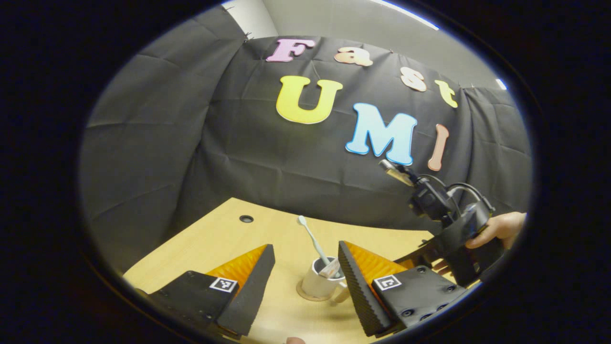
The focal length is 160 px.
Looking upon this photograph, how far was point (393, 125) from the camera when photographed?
0.791 metres

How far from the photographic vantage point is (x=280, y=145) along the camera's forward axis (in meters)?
0.841

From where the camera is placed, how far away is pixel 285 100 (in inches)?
31.74

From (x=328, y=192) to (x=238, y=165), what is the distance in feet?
1.866

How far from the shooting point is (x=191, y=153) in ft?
2.657

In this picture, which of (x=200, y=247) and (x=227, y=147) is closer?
(x=200, y=247)

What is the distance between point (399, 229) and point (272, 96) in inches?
51.70

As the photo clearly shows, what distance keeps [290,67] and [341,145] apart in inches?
28.26

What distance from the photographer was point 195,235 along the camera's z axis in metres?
0.370

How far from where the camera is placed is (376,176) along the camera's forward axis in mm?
839

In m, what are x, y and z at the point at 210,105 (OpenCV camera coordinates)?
(-0.670, -0.557, 0.809)

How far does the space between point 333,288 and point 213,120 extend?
3.740ft

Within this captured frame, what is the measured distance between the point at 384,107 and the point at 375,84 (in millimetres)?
201

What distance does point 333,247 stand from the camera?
1.740ft

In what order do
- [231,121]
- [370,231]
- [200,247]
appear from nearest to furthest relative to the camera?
1. [200,247]
2. [370,231]
3. [231,121]

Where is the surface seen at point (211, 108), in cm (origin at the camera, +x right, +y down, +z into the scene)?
(-65.1, -53.1, 81.2)

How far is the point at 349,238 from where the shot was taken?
61.6 cm

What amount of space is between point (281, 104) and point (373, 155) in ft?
2.098

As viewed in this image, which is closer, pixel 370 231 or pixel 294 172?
pixel 370 231

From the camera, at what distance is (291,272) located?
35.5 cm

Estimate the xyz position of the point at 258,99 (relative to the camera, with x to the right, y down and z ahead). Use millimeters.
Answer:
(-295, -538, 809)

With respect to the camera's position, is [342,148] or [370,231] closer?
[370,231]

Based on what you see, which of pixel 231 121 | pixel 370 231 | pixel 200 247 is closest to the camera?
pixel 200 247
